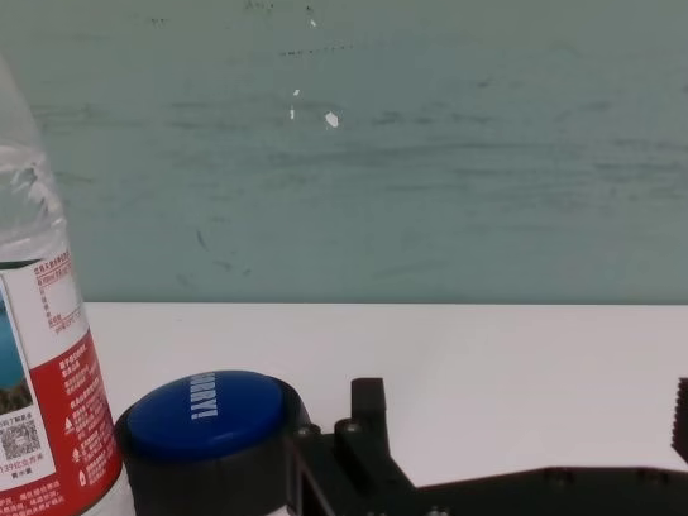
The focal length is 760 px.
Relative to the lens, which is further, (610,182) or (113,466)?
(610,182)

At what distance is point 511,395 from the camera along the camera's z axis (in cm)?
37.3

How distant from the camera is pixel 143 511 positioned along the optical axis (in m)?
0.289

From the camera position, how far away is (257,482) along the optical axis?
11.31 inches

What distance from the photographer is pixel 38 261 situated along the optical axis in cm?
22.9

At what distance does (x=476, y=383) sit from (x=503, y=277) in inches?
4.55

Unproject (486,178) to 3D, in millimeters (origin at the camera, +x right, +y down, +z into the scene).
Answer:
(87, -48, 470)

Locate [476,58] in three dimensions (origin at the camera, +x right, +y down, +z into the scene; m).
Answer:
(0.077, -0.115, 0.450)

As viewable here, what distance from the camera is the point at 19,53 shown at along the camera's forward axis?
53.1 centimetres

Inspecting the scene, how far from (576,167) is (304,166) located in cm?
16.9

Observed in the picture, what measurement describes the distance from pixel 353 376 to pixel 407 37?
0.661ft

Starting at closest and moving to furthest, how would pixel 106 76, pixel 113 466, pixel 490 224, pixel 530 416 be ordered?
1. pixel 113 466
2. pixel 530 416
3. pixel 490 224
4. pixel 106 76

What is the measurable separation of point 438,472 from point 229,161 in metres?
0.275

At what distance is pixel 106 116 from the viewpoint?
52.8 cm

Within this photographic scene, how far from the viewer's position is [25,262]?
0.226 metres

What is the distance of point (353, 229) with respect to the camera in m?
0.504

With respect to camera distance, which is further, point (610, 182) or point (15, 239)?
point (610, 182)

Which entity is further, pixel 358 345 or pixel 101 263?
pixel 101 263

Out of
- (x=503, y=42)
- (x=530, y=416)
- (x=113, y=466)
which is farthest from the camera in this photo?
(x=503, y=42)

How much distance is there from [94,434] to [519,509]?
0.181 m

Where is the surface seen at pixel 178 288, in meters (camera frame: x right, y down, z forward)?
(-0.120, 0.023, 0.556)

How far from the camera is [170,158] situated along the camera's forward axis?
0.524 m

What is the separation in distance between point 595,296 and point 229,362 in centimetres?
22.7
